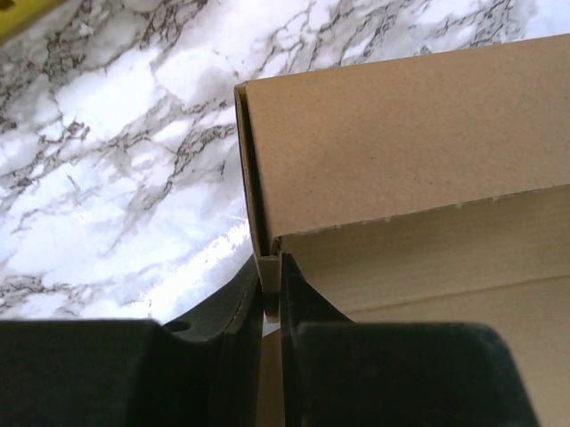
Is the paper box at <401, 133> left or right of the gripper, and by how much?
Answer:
right 3.3 cm
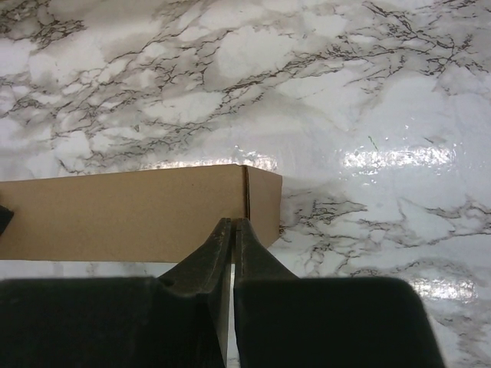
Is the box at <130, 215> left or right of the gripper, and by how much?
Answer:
left 5.9 cm
